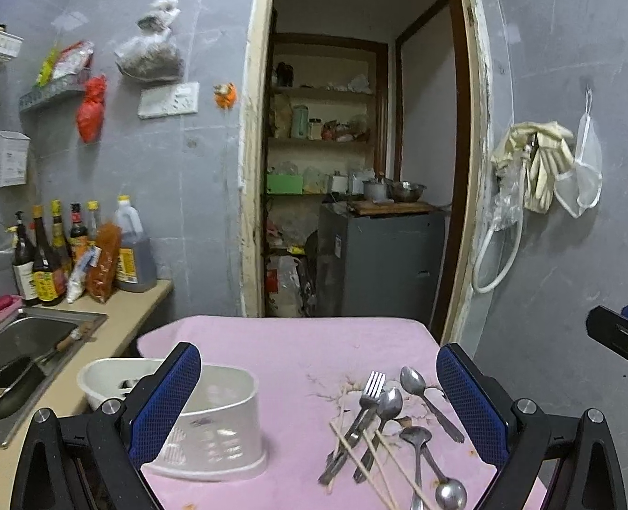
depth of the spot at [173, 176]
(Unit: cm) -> 68.1 cm
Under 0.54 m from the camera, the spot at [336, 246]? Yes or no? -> no
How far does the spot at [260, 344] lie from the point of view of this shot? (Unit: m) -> 0.470 m
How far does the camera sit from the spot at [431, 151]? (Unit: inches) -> 54.0 in
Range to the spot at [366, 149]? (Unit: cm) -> 202.8 cm
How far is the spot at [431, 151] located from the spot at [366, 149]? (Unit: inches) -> 28.9 in
